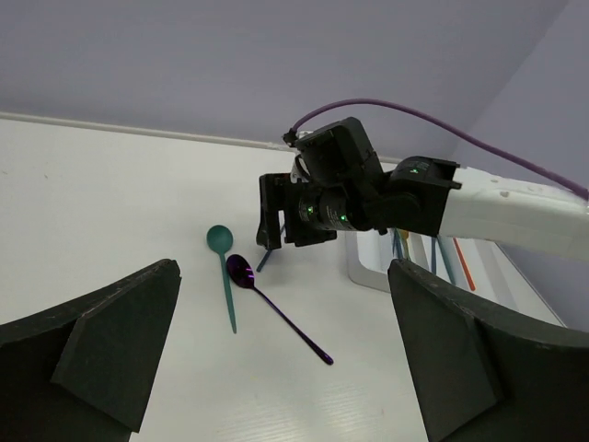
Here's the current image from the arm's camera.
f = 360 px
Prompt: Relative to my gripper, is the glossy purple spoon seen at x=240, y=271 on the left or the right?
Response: left

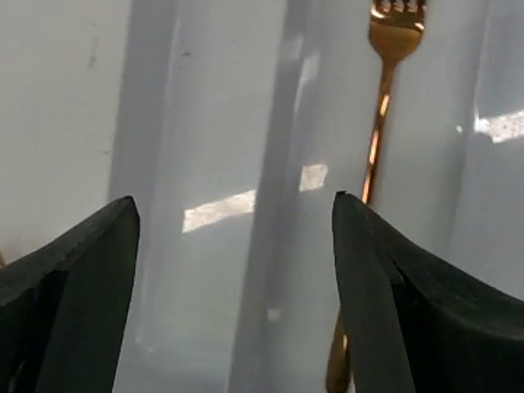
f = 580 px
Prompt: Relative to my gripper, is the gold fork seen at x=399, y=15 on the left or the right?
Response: right

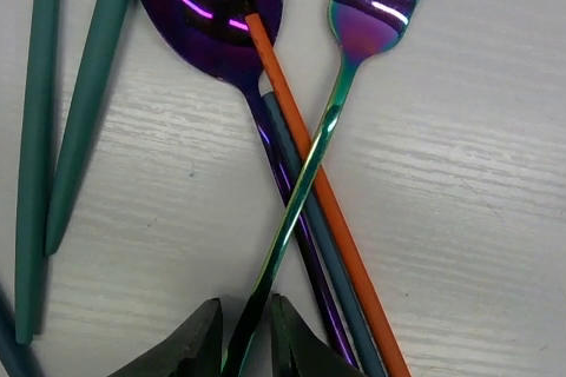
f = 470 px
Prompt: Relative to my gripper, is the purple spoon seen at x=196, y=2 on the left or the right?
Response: left

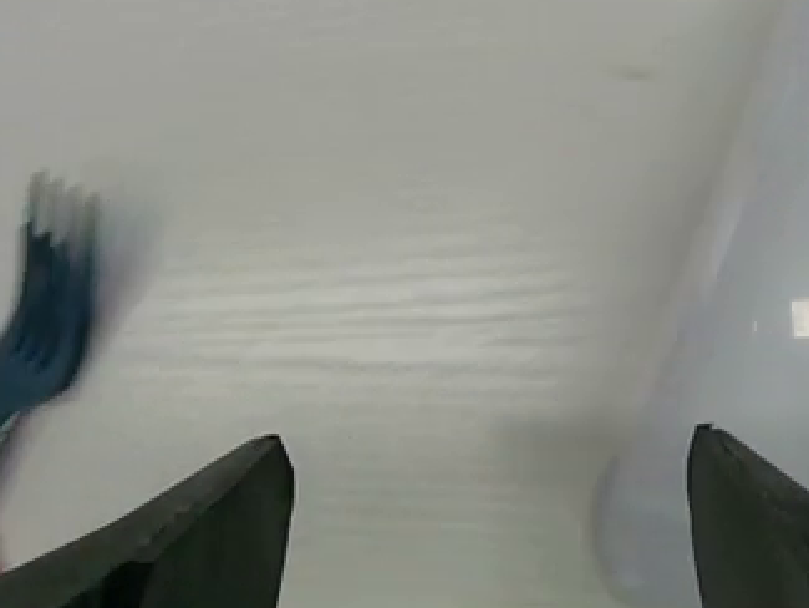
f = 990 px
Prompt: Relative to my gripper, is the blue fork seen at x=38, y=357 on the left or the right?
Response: left

